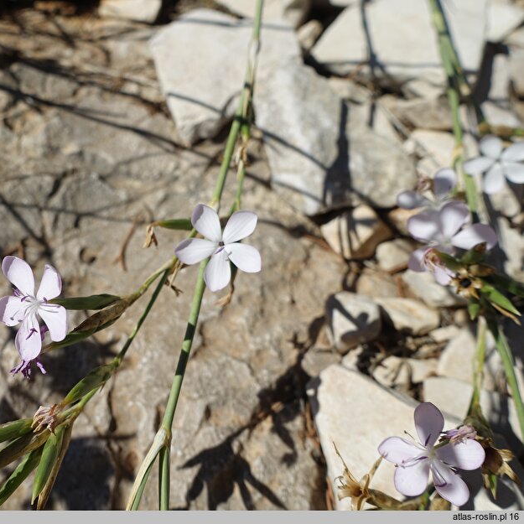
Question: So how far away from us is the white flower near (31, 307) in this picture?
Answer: 0.178 metres

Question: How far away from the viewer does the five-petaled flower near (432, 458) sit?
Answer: 0.186 metres

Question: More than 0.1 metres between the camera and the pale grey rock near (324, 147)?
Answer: Yes

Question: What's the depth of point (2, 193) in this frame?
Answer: 0.260 metres

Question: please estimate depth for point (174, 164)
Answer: 0.277 metres

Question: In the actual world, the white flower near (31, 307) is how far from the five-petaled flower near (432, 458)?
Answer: 0.094 metres

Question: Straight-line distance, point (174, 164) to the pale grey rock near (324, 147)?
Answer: 0.050 metres

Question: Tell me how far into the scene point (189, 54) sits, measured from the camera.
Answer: 0.290 metres

